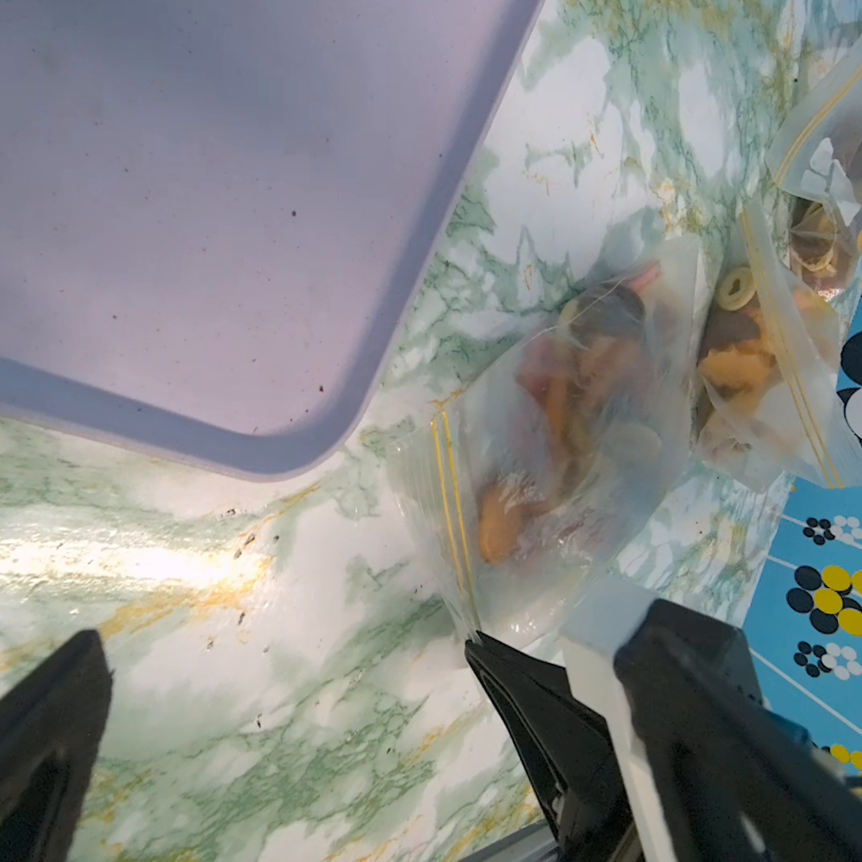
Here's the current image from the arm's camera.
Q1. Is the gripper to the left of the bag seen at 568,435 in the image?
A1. Yes

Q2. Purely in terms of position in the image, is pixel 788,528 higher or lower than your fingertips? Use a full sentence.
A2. In the image, pixel 788,528 appears higher than the fingertips.

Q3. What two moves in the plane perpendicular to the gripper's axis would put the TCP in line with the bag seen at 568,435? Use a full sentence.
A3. The in-plane displacement from the gripper axis to the bag seen at 568,435 amounts to 11.3 cm right and 8.1 cm down.

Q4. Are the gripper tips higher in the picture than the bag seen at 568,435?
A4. No.

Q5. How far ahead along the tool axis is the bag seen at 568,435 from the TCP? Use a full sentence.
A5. Moving straight along its axis, the tool tip reaches the level of the bag seen at 568,435 after 18.0 cm.

